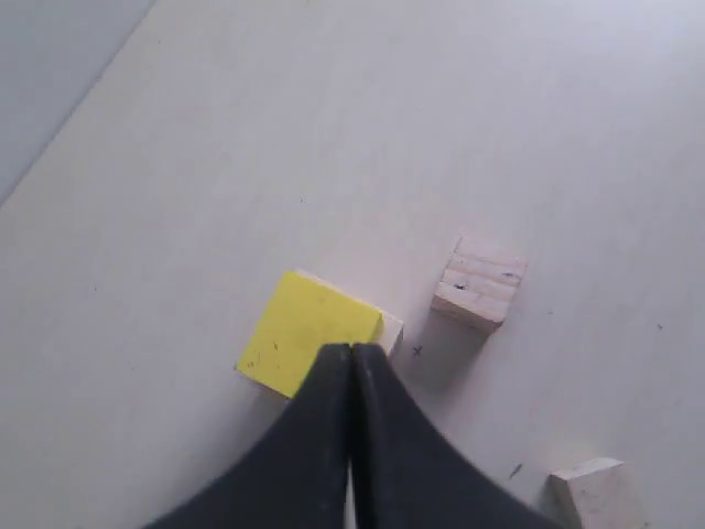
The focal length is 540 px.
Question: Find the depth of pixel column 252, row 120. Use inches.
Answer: around 19.3 inches

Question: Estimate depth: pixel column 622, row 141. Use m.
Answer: around 0.455 meters

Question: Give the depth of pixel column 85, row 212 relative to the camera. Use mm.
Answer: around 475 millimeters

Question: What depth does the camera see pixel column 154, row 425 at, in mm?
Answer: around 415 millimeters

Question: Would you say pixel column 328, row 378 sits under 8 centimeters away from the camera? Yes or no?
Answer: no

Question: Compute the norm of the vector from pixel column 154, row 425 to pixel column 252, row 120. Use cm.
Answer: around 26.7 centimeters

